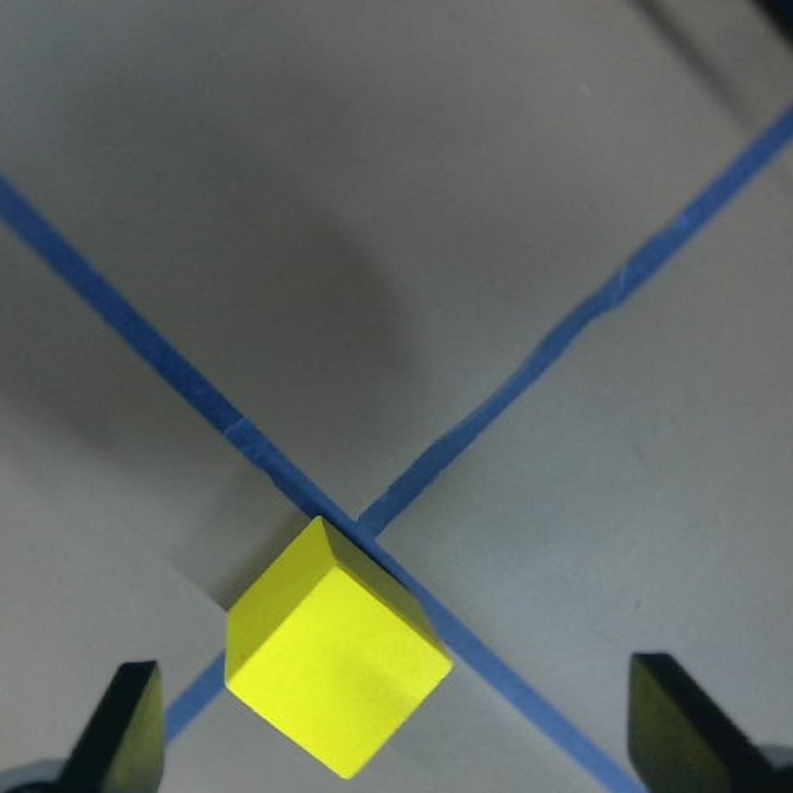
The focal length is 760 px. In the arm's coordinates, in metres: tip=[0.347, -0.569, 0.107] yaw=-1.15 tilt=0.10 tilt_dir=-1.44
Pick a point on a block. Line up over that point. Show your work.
Block: pixel (334, 651)
Where the gripper would land: (351, 562)
Offset right in the picture: about -0.006 m
Offset up in the picture: about -0.025 m
Picture right, in the arm's axes = (cos(yaw), sin(yaw)) = (cos(-1.15), sin(-1.15)) = (0.408, -0.913)
Picture up, in the arm's axes = (-sin(yaw), cos(yaw)) = (0.913, 0.408)
Move = offset right * picture right + offset up * picture up = -0.006 * (0.408, -0.913) + (-0.025) * (0.913, 0.408) = (-0.025, -0.005) m
Goal = tip + move = (0.347, -0.569) + (-0.025, -0.005) = (0.322, -0.574) m
Distance to move = sqrt((-0.025)^2 + (-0.005)^2) = 0.025 m
Lined up before moving (within 0.02 m)? 0.025 >= 0.02, so no
